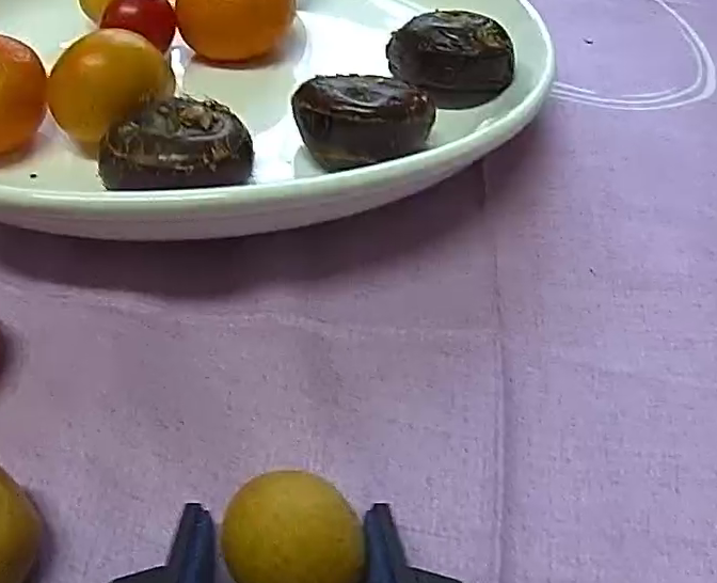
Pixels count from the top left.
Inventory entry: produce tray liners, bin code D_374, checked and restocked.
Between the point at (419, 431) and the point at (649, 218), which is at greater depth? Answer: the point at (649, 218)
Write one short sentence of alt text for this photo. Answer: A gripper holds a round yellowish item near a plate of produce on a tabletop.
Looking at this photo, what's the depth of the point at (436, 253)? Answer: 7.1 in
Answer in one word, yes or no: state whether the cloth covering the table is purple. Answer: Yes
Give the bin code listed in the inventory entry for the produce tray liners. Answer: D_374
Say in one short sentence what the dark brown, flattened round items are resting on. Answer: The dark brown round items are resting on a white plate.
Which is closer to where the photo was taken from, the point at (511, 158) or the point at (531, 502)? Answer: the point at (531, 502)
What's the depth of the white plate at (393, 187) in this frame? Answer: 6.1 in
